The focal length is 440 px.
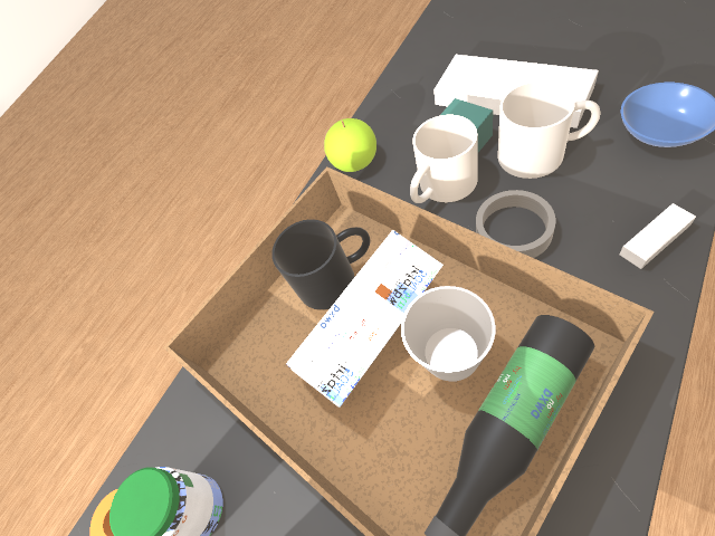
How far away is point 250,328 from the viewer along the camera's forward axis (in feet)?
1.877

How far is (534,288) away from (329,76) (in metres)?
2.103

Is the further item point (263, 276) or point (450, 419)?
point (263, 276)

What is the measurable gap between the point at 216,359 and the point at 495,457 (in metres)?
0.351

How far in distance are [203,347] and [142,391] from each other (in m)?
1.259

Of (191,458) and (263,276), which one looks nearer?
(191,458)

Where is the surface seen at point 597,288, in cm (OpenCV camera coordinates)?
(22.7, 2.0, 42.0)

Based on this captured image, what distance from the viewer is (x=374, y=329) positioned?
0.454 meters

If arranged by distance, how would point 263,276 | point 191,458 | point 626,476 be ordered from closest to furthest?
1. point 626,476
2. point 191,458
3. point 263,276

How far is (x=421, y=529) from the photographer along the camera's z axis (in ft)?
1.365

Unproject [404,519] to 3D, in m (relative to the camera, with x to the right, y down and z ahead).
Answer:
(0.045, 0.241, 0.424)

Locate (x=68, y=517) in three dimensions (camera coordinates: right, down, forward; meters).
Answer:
(-0.933, 0.807, 1.431)

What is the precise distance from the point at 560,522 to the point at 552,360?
0.143m

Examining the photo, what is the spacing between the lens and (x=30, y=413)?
1.669 metres

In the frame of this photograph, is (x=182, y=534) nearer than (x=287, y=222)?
Yes

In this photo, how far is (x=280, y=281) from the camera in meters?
0.598

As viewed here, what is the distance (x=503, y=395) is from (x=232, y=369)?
32.1 centimetres

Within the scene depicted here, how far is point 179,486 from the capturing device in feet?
1.356

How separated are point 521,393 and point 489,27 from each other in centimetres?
65.7

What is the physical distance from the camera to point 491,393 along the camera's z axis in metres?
0.422

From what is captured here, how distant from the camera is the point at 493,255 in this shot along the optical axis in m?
0.487

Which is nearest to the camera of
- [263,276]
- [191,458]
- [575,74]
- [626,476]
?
[626,476]

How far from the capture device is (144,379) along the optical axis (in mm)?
1629
